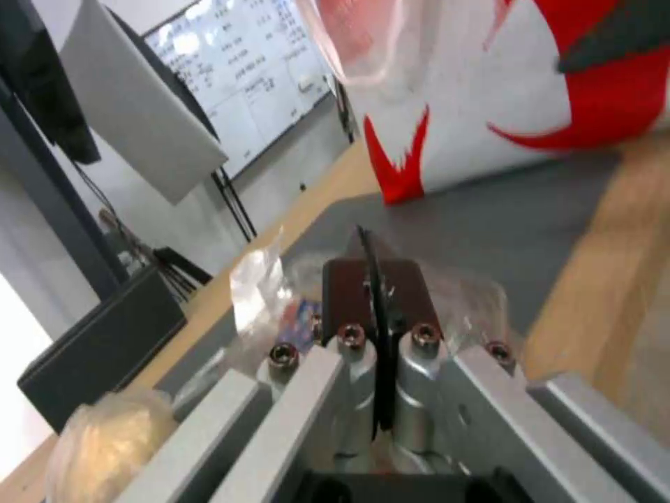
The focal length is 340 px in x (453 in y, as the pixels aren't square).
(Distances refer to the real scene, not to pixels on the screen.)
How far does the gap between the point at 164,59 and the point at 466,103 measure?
103.10 inches

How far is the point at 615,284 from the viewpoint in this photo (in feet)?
0.495

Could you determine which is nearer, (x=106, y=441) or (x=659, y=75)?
(x=659, y=75)

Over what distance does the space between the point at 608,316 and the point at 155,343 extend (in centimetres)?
55.1

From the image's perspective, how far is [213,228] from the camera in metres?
2.664

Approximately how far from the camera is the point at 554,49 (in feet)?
0.648

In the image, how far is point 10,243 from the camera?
2.072 ft

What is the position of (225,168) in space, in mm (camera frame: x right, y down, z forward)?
(-827, -482, 2562)

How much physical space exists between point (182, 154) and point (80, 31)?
501mm

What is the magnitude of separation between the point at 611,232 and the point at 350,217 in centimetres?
30.0

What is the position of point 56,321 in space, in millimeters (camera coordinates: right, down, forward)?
(-521, 96, 623)

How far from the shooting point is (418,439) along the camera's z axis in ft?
0.325

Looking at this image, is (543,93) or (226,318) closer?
(543,93)

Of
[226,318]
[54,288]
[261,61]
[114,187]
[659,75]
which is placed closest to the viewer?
[659,75]

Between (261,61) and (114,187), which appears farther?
(261,61)

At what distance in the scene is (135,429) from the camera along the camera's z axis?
0.803 ft

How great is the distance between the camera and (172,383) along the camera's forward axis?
376mm

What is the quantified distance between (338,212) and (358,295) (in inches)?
14.84

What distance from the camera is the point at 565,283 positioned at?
16.4cm

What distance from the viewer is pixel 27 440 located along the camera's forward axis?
0.549 m

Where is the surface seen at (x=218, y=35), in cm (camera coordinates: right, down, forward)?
(-86.6, -121.0, 249.2)

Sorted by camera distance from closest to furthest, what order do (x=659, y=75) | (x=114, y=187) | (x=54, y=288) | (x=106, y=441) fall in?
(x=659, y=75), (x=106, y=441), (x=54, y=288), (x=114, y=187)

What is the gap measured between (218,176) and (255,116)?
0.470 meters
